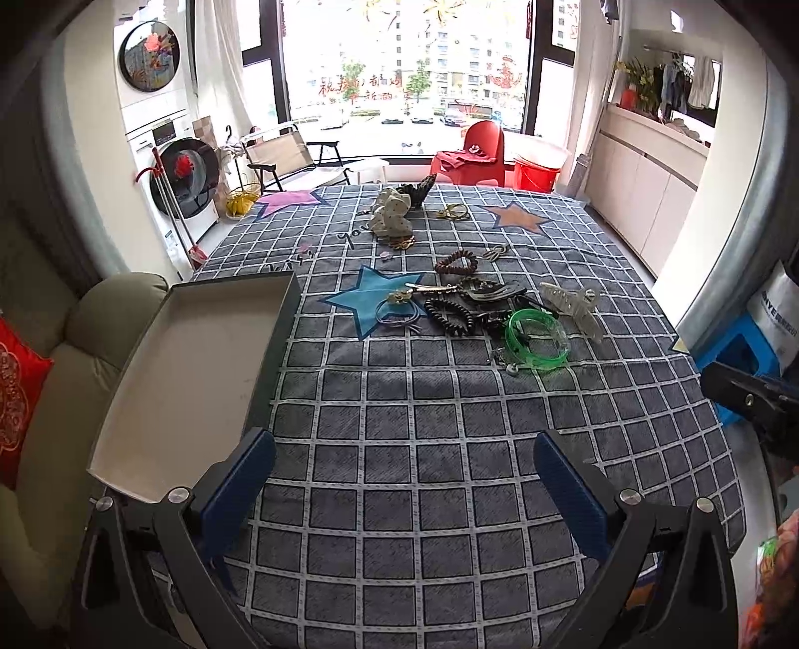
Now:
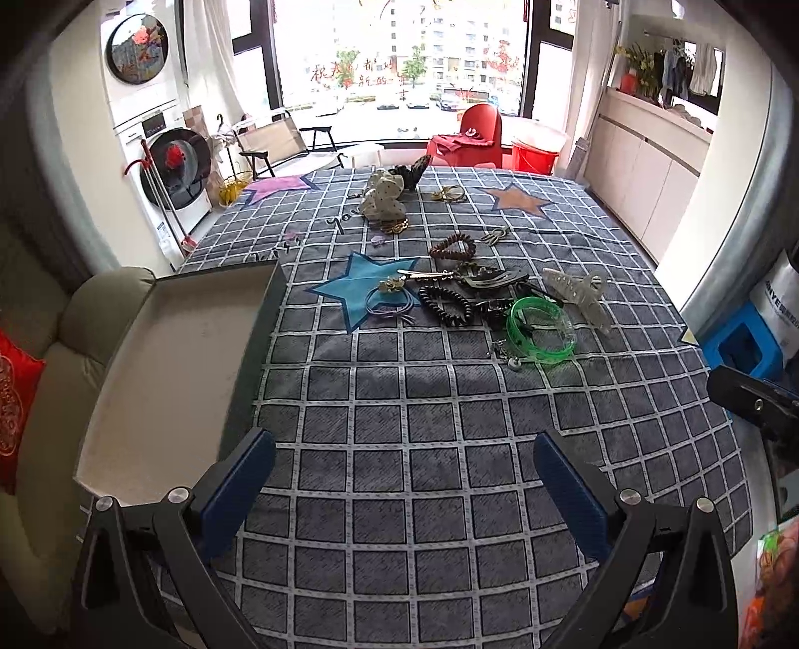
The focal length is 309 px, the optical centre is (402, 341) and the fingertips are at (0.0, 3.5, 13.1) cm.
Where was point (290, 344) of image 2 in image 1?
[305, 349]
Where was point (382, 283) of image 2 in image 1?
[391, 295]
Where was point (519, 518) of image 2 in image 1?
[516, 509]
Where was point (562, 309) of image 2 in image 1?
[557, 320]
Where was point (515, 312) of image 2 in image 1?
[513, 323]
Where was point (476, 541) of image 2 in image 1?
[477, 529]
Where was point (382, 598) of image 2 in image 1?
[389, 582]
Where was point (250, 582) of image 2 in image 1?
[264, 569]
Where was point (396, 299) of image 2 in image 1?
[404, 310]
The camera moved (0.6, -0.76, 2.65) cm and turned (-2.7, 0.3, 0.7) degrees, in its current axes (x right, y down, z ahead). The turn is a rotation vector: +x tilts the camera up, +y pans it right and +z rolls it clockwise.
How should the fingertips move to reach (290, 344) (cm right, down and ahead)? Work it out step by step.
Same point in image 1: (305, 349)
Lens distortion: too large to triangulate
Depth by eye ≈ 29.4 cm
Right of the camera ≈ -11.2 cm
Down from the camera ≈ 0.2 cm
From the fingertips = (right, down, depth) - fingertips = (-11.2, 0.2, 29.4) - (0.0, 3.5, 13.1) = (-11.2, -3.3, 16.3) cm
Would closing now pinch that exact spot? no
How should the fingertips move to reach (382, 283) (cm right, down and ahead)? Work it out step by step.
Same point in image 1: (391, 295)
Lens distortion: small
Without the rotation = (391, 295) rotated by (2.7, -0.3, -0.7) degrees = (389, 280)
Disparity in x = 389 - 382 = 7 px, too small to triangulate
Depth by eye ≈ 33.2 cm
Right of the camera ≈ -2.2 cm
Down from the camera ≈ -6.4 cm
From the fingertips = (right, down, depth) - fingertips = (-2.2, -6.4, 33.2) - (0.0, 3.5, 13.1) = (-2.2, -9.9, 20.1) cm
Would closing now pinch that exact spot? no
